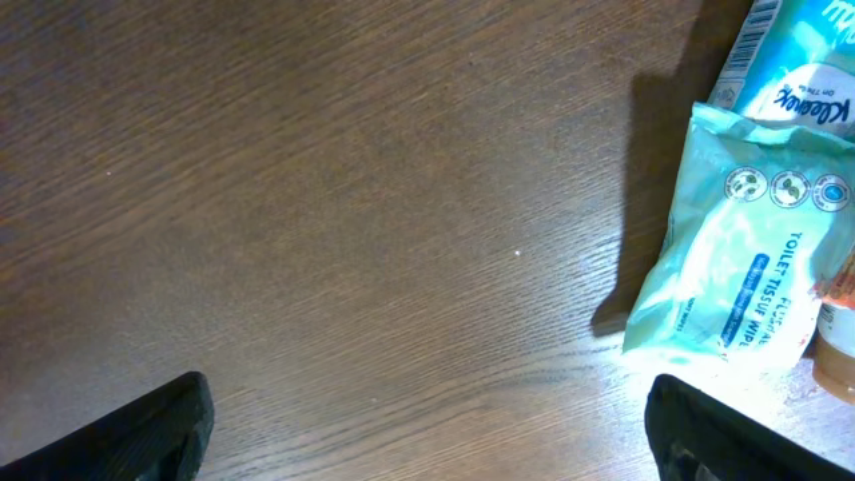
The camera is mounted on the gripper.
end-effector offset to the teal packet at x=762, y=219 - right: 13 cm, up: 1 cm, forward: 9 cm
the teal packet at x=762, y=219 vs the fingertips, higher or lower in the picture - higher
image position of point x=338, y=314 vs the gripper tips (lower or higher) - higher
